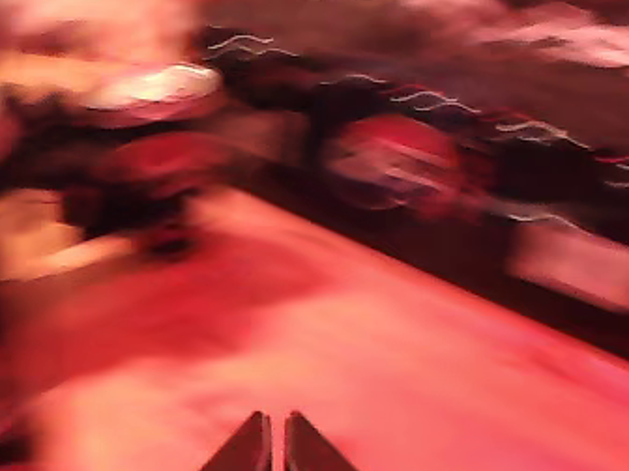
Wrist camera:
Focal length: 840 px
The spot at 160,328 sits 495 mm from the camera.
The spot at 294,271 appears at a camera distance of 538 mm.
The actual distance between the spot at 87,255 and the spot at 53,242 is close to 44 mm.
